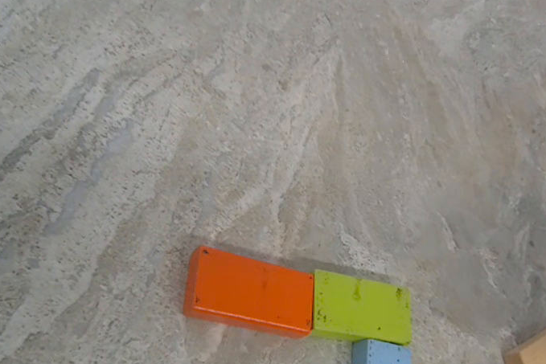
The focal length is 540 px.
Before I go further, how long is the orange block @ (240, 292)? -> around 0.062 m
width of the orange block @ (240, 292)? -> around 0.031 m
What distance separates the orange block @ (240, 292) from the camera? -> around 0.253 m
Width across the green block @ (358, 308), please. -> around 0.030 m
